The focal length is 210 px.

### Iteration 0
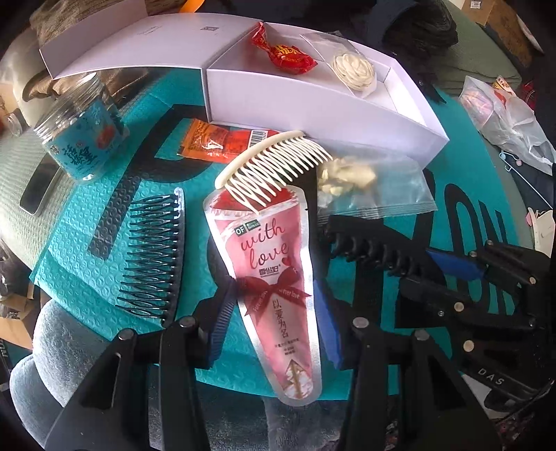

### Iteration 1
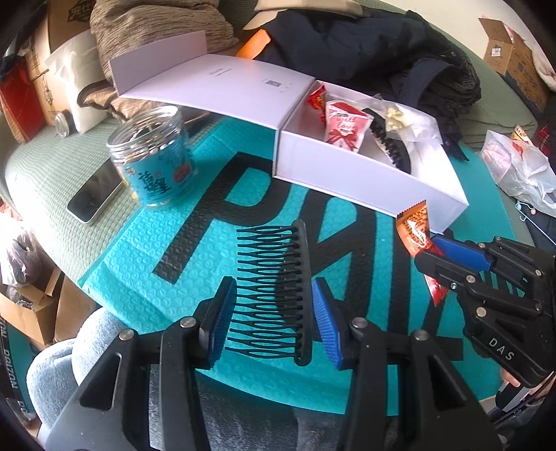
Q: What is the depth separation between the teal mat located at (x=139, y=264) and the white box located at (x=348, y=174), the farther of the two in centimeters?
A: 4.2
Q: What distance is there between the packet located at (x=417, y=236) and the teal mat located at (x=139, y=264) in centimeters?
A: 22.5
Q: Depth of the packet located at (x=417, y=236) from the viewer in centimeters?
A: 13.2
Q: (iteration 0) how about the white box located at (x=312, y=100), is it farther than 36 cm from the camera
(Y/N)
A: N.
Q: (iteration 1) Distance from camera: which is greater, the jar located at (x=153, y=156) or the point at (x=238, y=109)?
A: point at (x=238, y=109)
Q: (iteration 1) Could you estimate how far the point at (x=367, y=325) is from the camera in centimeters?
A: 7.4
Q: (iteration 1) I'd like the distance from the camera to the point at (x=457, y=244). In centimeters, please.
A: 12.0
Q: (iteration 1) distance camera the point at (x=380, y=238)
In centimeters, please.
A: 19.9
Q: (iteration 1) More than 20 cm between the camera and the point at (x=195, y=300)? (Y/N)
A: N.
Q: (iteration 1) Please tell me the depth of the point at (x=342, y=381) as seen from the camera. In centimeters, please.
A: 11.7
